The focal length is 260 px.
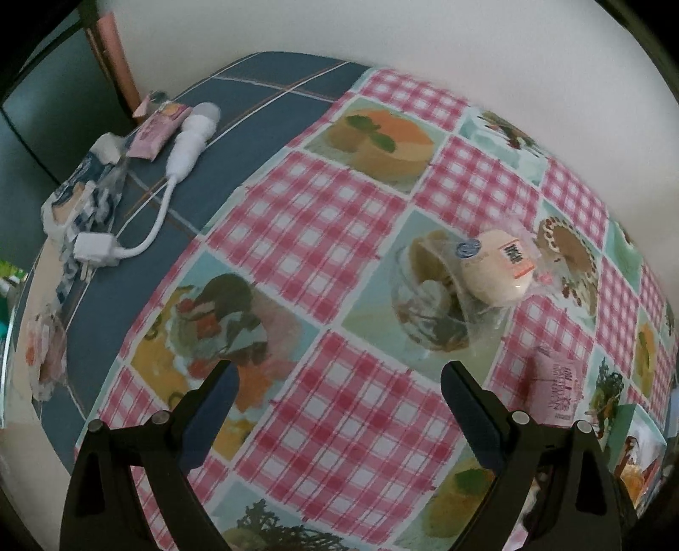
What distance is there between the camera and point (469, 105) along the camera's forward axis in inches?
9.14

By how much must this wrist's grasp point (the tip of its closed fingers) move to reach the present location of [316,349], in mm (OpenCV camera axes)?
(-14, 3, 37)

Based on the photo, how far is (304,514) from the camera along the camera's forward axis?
128mm

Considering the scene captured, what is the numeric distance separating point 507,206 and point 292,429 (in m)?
0.27

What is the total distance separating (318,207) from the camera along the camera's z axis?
0.20 m

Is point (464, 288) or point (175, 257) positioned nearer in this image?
point (464, 288)

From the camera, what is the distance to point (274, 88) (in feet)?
0.90

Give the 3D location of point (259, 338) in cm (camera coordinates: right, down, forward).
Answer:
(-5.3, 3.2, 16.9)

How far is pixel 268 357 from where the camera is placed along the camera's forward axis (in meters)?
0.17

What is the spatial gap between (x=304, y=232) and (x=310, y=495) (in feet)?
0.62

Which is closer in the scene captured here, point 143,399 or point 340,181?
point 143,399

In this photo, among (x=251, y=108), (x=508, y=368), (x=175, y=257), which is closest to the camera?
(x=508, y=368)

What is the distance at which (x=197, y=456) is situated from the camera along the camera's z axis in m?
0.06

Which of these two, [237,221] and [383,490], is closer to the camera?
[383,490]

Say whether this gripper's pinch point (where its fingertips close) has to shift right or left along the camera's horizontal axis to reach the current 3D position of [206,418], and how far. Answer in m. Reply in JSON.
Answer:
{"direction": "left", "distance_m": 0.045}

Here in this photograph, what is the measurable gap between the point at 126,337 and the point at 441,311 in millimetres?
252

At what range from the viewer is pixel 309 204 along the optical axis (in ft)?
0.67

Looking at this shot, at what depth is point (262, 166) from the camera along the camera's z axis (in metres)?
0.22

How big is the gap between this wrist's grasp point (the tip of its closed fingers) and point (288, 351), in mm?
49

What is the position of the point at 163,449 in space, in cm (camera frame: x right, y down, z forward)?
(-4.9, 4.5, 5.1)

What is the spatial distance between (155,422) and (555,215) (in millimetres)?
361

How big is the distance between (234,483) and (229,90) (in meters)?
0.47

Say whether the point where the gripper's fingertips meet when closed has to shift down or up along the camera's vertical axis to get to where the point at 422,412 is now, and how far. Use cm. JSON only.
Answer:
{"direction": "down", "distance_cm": 4.6}

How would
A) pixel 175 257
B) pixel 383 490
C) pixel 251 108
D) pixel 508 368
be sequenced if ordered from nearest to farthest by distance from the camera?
pixel 383 490
pixel 508 368
pixel 175 257
pixel 251 108

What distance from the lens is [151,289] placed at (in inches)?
6.97

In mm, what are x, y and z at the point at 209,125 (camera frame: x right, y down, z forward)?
(-139, -180, 215)

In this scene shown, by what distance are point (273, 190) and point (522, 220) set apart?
24.2 centimetres
